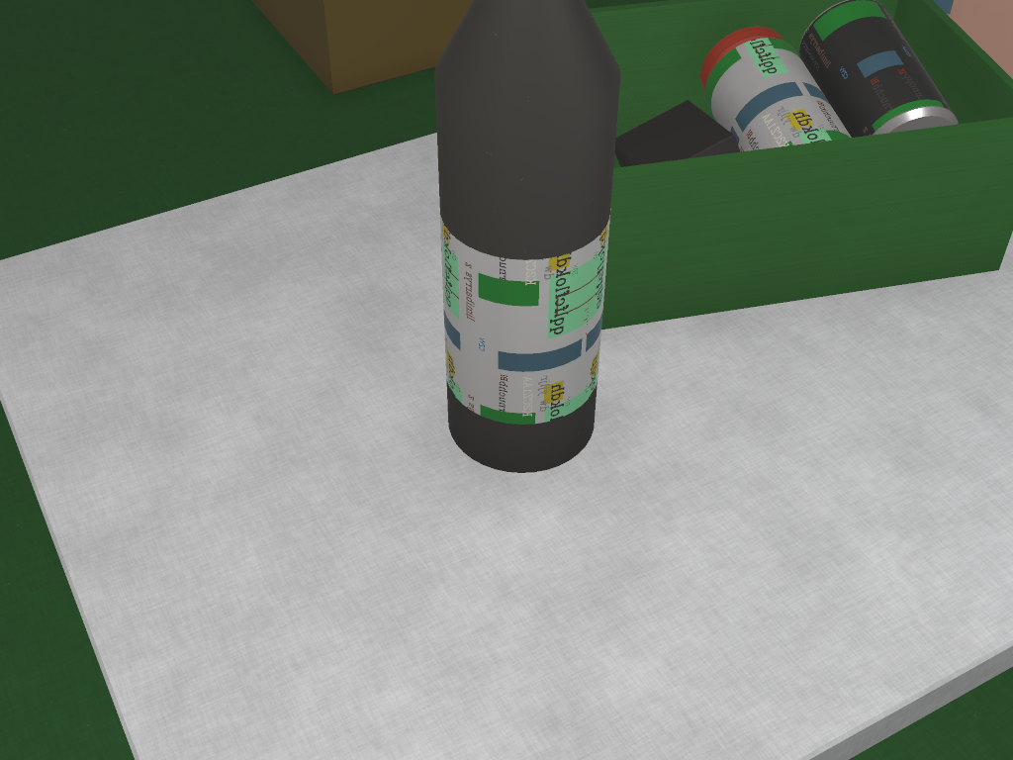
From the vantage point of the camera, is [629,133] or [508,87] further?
[629,133]

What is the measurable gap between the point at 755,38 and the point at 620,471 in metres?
0.338

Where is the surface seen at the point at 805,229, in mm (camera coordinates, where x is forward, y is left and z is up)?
(789, -189, 95)

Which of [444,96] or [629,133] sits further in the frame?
[629,133]

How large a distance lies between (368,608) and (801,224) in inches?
14.32

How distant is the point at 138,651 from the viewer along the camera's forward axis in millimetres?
628

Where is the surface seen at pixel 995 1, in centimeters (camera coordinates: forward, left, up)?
(90.8, -35.6, 27.6)

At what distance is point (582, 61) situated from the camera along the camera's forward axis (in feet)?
1.832

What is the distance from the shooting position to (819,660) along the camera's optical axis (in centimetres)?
62.6

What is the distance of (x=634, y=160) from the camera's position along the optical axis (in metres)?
0.842

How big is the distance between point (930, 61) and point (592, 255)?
0.402 m

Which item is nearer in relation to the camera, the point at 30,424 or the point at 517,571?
the point at 517,571

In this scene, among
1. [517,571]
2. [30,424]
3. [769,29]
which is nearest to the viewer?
[517,571]

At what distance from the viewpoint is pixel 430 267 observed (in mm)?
854

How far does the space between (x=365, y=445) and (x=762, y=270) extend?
0.920 feet

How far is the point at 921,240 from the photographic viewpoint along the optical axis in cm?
81.9

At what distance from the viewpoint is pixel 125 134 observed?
211.7cm

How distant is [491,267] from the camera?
618 millimetres

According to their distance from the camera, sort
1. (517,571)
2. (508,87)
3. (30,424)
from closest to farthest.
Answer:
(508,87), (517,571), (30,424)

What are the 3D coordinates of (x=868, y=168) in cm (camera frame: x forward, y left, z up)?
(76.6, -22.2, 13.0)

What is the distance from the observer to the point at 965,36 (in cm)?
84.7

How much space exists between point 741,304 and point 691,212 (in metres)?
0.092

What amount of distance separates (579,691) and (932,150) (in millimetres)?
403
